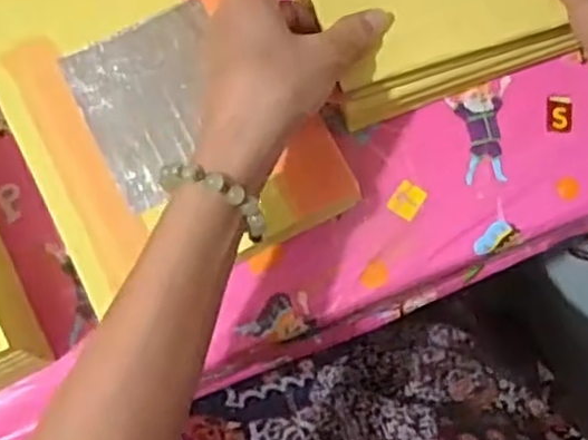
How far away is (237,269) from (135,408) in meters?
0.15

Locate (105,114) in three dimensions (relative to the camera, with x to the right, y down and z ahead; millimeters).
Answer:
(-108, -62, 457)

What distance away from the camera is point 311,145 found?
1.442 ft

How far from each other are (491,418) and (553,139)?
8.88 inches

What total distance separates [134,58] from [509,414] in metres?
0.37

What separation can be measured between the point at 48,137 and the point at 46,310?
100mm

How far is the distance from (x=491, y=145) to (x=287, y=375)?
0.28m

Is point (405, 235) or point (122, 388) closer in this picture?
point (122, 388)

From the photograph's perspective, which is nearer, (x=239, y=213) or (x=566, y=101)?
(x=239, y=213)

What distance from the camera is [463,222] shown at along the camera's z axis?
45.1cm

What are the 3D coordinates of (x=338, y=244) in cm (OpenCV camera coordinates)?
(2.7, 1.4, 45.3)

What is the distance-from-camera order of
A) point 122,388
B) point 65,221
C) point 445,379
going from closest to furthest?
1. point 122,388
2. point 65,221
3. point 445,379

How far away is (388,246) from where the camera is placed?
45.1 centimetres

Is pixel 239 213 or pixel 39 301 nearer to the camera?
pixel 239 213

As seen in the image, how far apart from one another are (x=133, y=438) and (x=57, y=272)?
0.591ft

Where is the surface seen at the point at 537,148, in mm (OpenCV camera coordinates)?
(149, -44, 455)

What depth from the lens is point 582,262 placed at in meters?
0.84

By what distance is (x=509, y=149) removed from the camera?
455 mm

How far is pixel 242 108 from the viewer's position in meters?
0.34

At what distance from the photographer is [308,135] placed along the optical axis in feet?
1.44

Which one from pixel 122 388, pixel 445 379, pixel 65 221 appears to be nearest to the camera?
pixel 122 388

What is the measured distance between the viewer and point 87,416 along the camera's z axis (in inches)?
12.11

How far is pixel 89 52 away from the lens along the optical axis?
46.4cm
